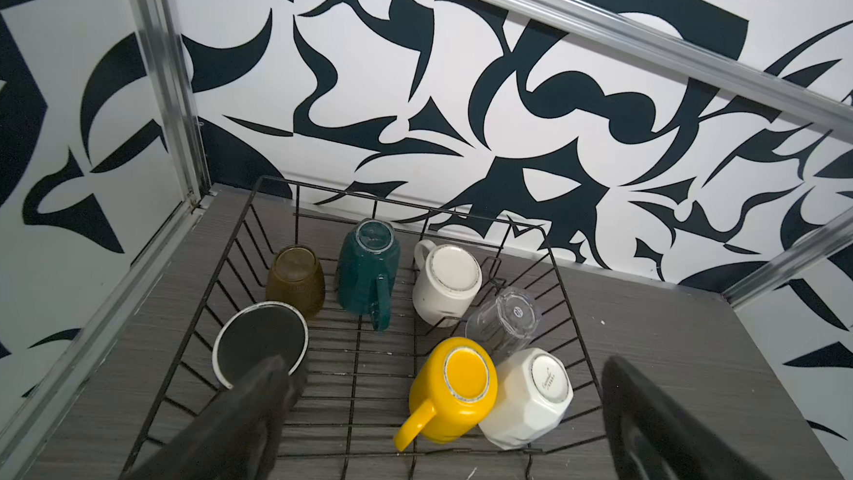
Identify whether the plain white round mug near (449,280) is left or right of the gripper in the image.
Right
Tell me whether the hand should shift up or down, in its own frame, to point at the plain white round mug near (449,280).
Down
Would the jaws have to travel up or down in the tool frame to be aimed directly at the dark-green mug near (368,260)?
Down
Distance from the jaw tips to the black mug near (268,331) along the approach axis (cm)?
16.3 centimeters
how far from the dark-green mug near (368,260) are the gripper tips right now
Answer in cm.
30.5 centimeters
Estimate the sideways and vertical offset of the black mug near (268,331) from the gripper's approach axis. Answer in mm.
164 millimeters to the left / 166 millimeters down
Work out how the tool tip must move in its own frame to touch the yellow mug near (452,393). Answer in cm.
1.5 centimeters to the right / 22.0 centimeters down / 13.9 centimeters forward
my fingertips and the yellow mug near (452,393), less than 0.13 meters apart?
No
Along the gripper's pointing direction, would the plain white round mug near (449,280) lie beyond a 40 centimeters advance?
No
